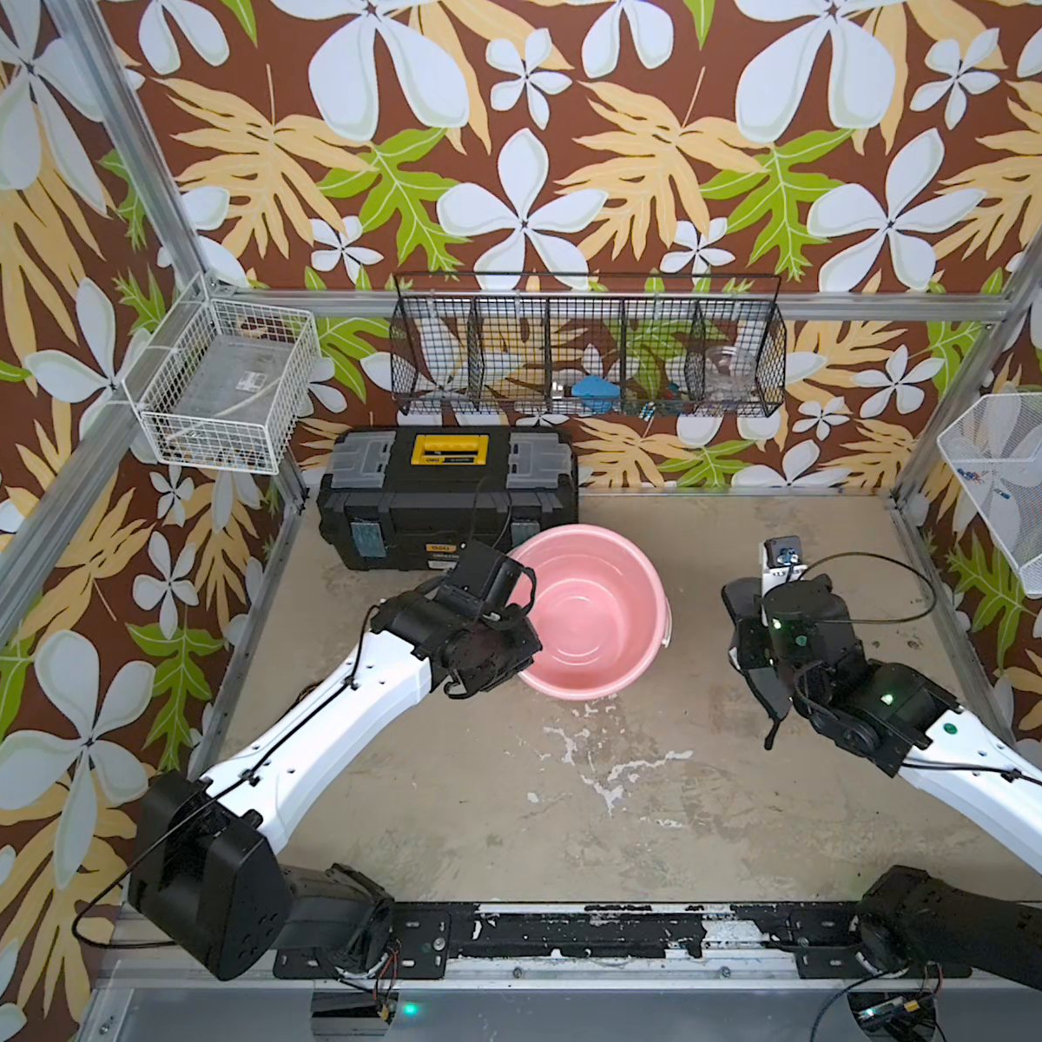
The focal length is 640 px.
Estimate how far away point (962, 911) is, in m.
0.59
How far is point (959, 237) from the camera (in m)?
0.89
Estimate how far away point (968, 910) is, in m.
0.59
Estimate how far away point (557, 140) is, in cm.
79.5
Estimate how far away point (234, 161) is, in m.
0.82
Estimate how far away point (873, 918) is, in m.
0.67
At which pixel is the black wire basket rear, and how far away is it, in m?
(494, 340), 0.987 m
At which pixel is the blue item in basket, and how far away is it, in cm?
(597, 393), 96.2 cm
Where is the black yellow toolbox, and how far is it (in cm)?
(397, 498), 98.3 cm
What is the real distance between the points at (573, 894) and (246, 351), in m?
0.89
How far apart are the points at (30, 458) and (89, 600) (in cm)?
17.0
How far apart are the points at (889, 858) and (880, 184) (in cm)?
87.8
